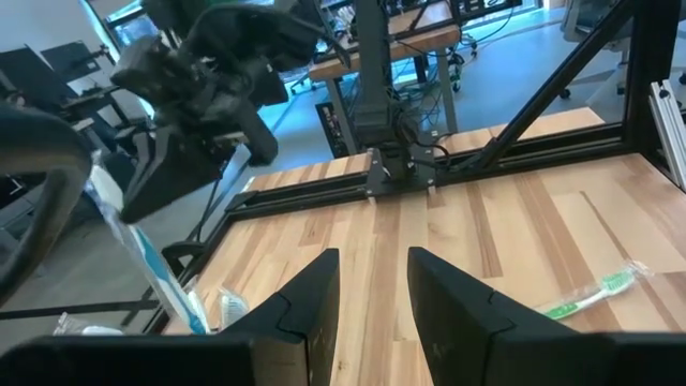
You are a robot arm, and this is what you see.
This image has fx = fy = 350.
### How much further from the camera does the spot at x=116, y=158 appear to be than the spot at x=340, y=212? Measure in inches.
The spot at x=116, y=158 is 103.1 in farther back.

### Guess how far the spot at x=527, y=70 is from the lens. Measure in inches.
118.3 in or so.

### How far is the spot at x=628, y=309 away from the spot at x=527, y=70? Measure in inches.
approx 126.5 in

### What distance is there between the spot at x=116, y=158 and the spot at x=341, y=333? Measure in inches.
Approximately 141.7 in.

### Range to the spot at x=203, y=62? Measure in inches.
Approximately 11.4 in.

### Less than 300 in between the lens and the spot at x=99, y=23? (yes/no)
yes

### Work out how far the spot at x=341, y=333 is from the camera's viewpoint. Measure in inches.
Approximately 16.5 in.

